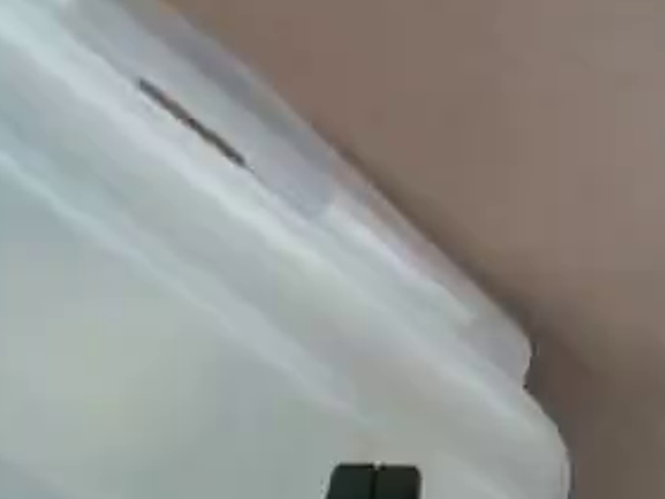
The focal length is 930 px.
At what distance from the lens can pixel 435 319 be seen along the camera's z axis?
0.179m

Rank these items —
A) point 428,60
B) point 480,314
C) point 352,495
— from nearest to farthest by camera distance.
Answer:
point 352,495
point 480,314
point 428,60

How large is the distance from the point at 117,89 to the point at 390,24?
0.128 meters

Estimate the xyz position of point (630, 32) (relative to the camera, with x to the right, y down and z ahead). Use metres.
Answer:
(0.092, -0.067, 0.274)

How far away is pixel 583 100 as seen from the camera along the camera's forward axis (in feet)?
0.919

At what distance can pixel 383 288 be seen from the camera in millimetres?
175

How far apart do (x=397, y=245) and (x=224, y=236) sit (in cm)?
4.0

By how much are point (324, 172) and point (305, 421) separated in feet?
0.167

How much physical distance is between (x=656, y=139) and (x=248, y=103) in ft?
0.509

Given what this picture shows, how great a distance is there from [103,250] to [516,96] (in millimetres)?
166

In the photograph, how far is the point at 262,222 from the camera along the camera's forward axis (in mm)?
167

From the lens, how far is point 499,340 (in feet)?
0.622

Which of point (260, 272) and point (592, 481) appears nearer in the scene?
point (260, 272)

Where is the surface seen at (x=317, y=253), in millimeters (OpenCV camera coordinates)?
(-3, 1, 171)

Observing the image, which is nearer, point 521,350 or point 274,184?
point 274,184

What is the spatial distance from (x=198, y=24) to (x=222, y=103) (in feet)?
0.331

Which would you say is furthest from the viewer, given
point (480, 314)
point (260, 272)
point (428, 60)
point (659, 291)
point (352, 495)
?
point (659, 291)

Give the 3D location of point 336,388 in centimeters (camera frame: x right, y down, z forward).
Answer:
(0.1, 2.4, 15.9)

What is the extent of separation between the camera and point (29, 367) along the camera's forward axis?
0.277 meters

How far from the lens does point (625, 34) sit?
274 mm

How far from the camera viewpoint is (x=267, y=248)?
0.165 m

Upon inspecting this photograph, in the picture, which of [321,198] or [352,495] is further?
[321,198]

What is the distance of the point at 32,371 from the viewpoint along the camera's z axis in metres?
0.278
